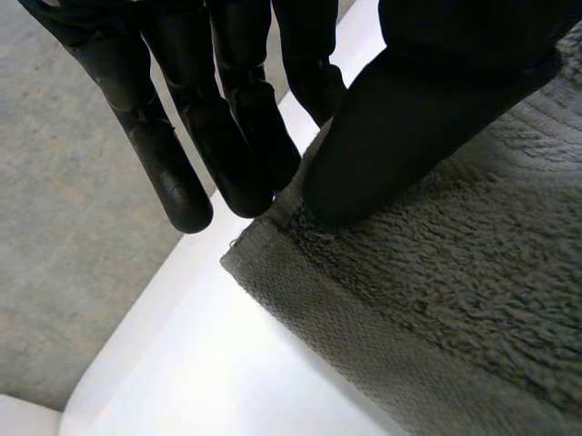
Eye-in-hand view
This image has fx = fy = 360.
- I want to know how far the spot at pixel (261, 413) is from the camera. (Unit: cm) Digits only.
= 18.4
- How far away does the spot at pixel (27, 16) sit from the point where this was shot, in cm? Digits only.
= 40.6
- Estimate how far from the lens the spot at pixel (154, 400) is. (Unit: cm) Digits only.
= 28.2
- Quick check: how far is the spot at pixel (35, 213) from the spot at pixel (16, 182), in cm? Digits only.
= 4.2
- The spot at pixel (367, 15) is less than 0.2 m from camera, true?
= no
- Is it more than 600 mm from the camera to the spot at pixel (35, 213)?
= no
